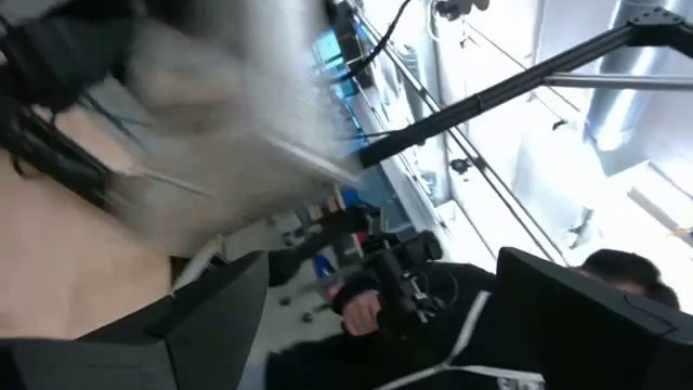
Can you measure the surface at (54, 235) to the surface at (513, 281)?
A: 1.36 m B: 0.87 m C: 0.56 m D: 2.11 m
C: 0.56 m
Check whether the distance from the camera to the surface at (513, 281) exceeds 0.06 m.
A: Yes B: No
A: Yes
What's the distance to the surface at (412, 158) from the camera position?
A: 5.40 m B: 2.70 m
A: 5.40 m
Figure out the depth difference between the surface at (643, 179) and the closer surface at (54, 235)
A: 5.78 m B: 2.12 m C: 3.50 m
B: 2.12 m
